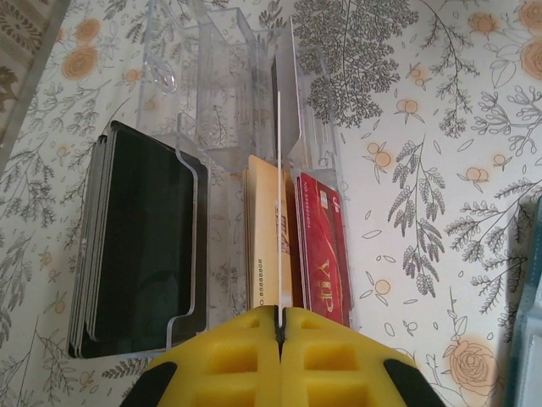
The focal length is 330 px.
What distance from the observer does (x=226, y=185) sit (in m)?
0.254

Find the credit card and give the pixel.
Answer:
(277, 170)

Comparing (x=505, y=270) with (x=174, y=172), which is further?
(x=505, y=270)

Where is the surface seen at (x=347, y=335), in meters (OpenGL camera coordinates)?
(0.016, -0.029, -0.073)

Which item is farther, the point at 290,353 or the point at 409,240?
the point at 409,240

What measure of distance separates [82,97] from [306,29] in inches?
8.58

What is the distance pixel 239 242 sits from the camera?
0.239 meters

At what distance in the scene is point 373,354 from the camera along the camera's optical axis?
6.5cm

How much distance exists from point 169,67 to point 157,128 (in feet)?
0.208

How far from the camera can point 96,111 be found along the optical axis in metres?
0.301

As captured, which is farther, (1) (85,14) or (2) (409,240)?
(1) (85,14)

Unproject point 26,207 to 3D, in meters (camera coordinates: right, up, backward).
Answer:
(-0.215, -0.003, -0.283)

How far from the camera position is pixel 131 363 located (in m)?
0.226

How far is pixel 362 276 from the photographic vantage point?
0.216m

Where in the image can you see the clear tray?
(220,76)

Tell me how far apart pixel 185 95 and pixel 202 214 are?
16.1cm

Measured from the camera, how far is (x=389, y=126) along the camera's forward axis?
0.802 feet

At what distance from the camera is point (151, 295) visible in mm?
133

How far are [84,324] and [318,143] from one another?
0.624 feet
